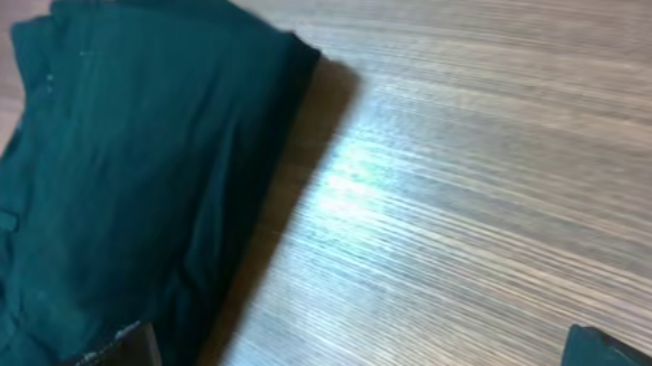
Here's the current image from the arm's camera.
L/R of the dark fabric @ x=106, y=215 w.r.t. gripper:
Left
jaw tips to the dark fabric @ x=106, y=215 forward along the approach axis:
13.4 cm
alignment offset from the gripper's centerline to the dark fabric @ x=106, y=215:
14.8 cm to the left; 3.9 cm down
